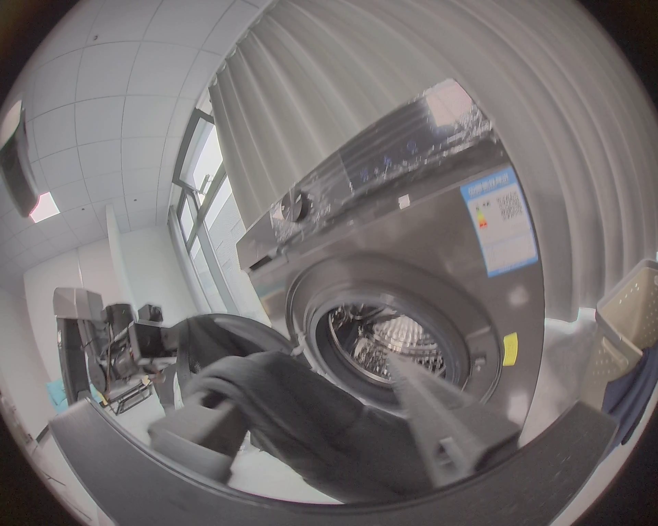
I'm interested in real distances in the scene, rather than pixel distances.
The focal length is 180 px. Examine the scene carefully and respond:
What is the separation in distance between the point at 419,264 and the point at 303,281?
0.220m

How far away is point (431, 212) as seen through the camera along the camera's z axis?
0.603ft

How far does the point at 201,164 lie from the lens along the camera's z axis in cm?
195.4

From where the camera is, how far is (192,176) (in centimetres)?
220.1

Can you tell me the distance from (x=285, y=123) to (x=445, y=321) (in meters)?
1.126

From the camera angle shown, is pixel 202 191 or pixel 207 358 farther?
pixel 202 191

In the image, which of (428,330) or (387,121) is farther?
(428,330)

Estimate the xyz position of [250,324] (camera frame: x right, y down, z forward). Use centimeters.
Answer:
(-18.7, 14.7, 38.3)

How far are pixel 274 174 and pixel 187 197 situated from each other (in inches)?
96.76

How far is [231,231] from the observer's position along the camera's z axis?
1933mm

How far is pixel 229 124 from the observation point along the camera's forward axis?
106.2 centimetres

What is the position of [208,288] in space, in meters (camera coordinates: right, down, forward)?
(-2.215, 0.480, 2.839)

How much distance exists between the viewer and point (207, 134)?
5.441 feet

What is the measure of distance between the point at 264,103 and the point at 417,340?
1482 mm

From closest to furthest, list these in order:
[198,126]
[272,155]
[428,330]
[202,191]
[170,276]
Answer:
[428,330] → [272,155] → [198,126] → [202,191] → [170,276]

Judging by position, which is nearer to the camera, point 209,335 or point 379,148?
point 379,148

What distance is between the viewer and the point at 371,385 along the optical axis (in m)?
0.403

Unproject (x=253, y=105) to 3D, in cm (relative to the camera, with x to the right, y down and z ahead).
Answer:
(-51.8, -106.3, 90.1)

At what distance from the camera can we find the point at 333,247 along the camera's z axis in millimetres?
276

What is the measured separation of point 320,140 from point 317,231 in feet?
2.334

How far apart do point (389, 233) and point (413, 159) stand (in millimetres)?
94

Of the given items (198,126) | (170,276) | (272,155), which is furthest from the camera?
(170,276)

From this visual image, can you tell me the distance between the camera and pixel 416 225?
199mm
